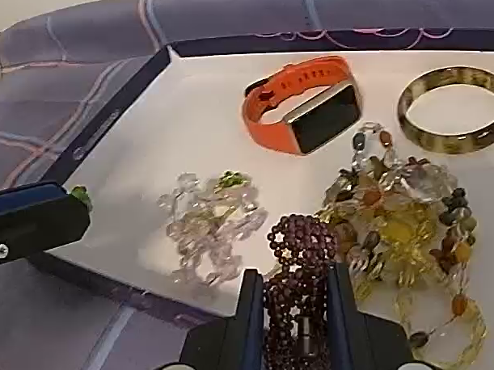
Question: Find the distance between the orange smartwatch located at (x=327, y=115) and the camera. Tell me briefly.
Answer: The orange smartwatch located at (x=327, y=115) has a depth from the camera of 252 millimetres.

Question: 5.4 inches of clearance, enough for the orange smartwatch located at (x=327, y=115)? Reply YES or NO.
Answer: YES.

